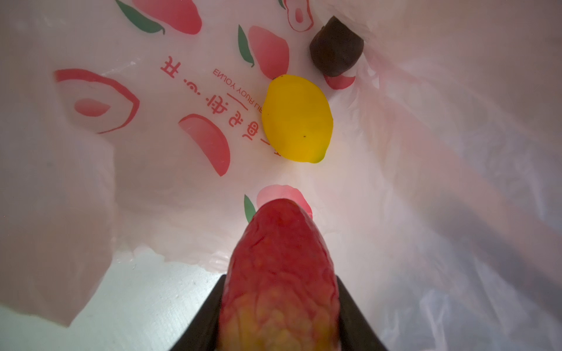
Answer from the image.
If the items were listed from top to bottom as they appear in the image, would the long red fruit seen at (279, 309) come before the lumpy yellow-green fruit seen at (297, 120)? no
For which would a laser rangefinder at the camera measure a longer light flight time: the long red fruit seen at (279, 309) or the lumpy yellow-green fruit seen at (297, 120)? the lumpy yellow-green fruit
